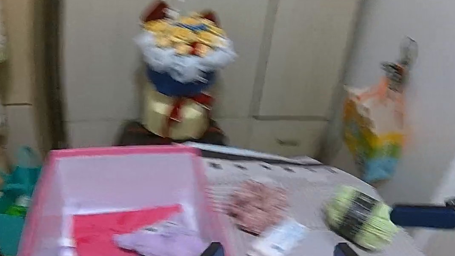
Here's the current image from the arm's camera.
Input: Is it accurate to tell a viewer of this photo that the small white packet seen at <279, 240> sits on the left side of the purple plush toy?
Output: no
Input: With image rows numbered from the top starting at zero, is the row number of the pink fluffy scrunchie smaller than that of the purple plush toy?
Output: yes
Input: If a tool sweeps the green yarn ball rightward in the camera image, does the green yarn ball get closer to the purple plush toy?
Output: no
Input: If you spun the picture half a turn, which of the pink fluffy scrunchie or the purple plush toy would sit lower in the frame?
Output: the pink fluffy scrunchie
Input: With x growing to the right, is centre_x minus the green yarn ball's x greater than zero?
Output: no
